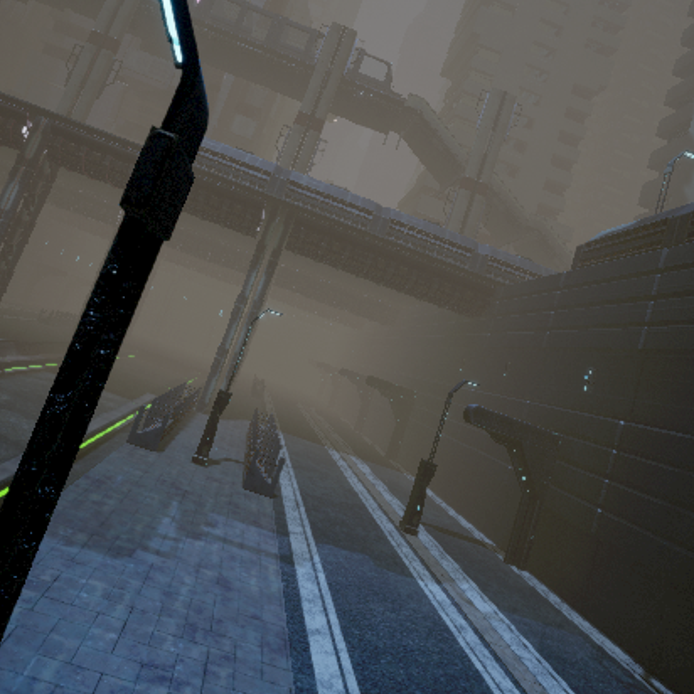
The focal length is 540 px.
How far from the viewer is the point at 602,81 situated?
2361 inches

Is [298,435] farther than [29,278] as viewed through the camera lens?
No

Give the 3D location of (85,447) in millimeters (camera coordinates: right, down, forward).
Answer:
(-9064, 3319, 18784)

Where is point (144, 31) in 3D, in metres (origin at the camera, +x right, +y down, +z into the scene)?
(-17.39, -27.12, 42.29)

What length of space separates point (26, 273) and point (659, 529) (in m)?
65.4

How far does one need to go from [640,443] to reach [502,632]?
713 centimetres

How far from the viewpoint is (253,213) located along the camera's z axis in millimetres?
28642

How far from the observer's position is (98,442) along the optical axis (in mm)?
20046

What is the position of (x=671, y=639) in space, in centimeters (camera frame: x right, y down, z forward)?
(786, 696, 1457)

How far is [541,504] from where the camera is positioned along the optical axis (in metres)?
20.6

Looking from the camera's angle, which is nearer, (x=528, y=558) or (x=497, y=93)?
(x=528, y=558)

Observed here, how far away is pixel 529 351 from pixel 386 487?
9.38 meters

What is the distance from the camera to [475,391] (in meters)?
29.3

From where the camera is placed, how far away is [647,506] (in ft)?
52.8

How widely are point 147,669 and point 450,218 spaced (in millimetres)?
38794

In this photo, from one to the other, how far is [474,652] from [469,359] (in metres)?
21.3

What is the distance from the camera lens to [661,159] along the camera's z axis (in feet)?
143

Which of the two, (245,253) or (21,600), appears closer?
(21,600)

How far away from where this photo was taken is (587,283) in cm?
2230

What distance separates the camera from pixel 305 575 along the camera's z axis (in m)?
12.6

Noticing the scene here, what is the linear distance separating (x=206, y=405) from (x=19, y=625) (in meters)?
21.7

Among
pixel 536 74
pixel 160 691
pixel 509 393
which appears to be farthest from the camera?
pixel 536 74

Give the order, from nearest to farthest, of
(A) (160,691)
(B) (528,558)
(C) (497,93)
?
(A) (160,691) < (B) (528,558) < (C) (497,93)
